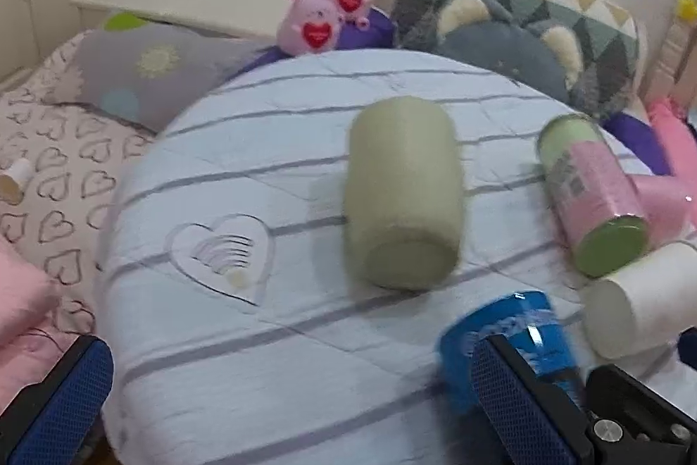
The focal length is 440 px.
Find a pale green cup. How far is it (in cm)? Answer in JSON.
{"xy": [401, 191], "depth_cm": 22.3}
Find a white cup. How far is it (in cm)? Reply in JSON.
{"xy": [648, 307], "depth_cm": 18.4}
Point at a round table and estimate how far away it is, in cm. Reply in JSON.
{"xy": [299, 420], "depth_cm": 18.8}
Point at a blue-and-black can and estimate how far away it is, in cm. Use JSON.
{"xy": [537, 334], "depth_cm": 16.2}
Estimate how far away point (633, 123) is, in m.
0.773
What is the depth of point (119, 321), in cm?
22.5
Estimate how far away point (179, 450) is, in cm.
17.7
